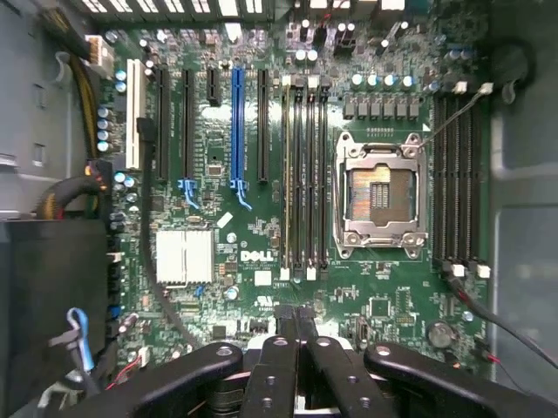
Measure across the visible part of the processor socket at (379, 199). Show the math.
True size ≈ 8.4 cm
Edges: (379, 143), (379, 246)
Size in the image = 246 − 143 = 103 px
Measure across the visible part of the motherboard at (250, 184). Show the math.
True size ≈ 30.9 cm
Edges: (114, 183), (487, 186)
Size in the image = √((487 − 114)² + (186 − 183)²) = 373 px
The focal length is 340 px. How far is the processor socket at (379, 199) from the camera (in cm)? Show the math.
Distance from the camera = focal length × true size ÷ size in the image = 340 × 8.4 ÷ 103 = 27.7 cm
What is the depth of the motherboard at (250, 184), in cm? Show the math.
Distance from the camera = focal length × true size ÷ size in the image = 340 × 30.9 ÷ 373 = 28.2 cm
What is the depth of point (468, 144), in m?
0.282
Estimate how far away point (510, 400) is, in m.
0.078
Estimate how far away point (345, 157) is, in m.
0.279
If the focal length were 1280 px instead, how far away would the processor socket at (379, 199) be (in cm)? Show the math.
Distance from the camera = focal length × true size ÷ size in the image = 1280 × 8.4 ÷ 103 = 104.4 cm
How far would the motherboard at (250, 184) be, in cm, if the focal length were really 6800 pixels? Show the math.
Distance from the camera = focal length × true size ÷ size in the image = 6800 × 30.9 ÷ 373 = 563.3 cm
